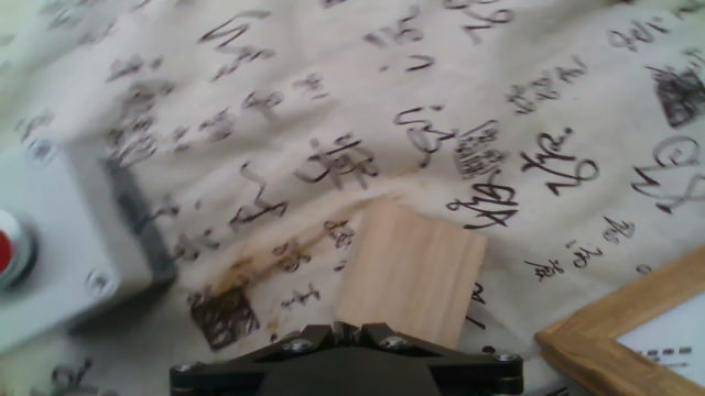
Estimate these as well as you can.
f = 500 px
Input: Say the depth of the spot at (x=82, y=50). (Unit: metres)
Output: Roughly 0.283 m
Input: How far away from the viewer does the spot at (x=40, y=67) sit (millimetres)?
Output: Roughly 282 mm
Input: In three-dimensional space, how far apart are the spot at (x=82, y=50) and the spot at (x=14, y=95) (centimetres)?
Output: Roughly 4.5 cm
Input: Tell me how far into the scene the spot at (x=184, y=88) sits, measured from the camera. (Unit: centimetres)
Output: Roughly 27.8 cm
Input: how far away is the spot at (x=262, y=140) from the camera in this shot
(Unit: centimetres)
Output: Roughly 27.2 cm
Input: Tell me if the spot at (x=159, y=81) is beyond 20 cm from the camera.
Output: Yes
